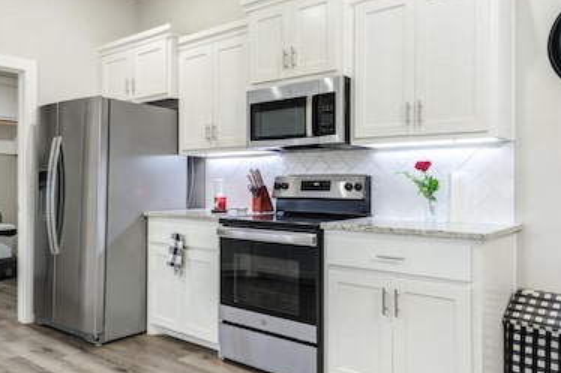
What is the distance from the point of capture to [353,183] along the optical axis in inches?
127

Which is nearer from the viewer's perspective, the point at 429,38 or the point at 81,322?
the point at 429,38

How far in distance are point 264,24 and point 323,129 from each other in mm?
840

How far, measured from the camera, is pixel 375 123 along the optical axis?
9.45 ft

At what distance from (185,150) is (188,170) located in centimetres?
29

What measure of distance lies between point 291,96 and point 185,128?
3.61 ft

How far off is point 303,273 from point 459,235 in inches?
34.6

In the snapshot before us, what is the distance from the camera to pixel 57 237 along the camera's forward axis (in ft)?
12.2

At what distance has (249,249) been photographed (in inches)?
121

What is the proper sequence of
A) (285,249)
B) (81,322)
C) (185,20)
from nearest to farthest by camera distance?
(285,249), (81,322), (185,20)

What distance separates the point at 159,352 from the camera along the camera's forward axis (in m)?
3.40

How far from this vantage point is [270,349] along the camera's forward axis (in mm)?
2962

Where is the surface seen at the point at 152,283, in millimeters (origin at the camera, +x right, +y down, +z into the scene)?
(-938, 710, 3752)

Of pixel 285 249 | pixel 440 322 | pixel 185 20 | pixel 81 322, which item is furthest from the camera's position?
pixel 185 20

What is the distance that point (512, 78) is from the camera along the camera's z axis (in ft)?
8.89

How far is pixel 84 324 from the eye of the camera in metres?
3.54

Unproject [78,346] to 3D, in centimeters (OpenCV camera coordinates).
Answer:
(-138, 109, 350)

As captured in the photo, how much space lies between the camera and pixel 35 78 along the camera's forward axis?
4111 millimetres

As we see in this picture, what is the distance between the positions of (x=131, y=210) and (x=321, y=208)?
4.52 ft

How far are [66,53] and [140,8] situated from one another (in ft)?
3.05

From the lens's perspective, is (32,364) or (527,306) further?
(32,364)

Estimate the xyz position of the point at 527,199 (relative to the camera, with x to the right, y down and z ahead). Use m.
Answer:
(1.28, 0.07, 2.72)
